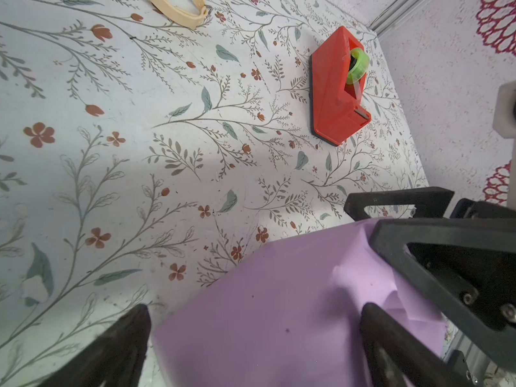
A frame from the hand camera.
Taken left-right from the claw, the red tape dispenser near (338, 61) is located one hundred twenty-five millimetres right.
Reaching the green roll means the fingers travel one hundred fifty-three millimetres right, one hundred five millimetres up and two hundred ninety-four millimetres forward.
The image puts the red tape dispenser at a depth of three hundred eighteen millimetres.
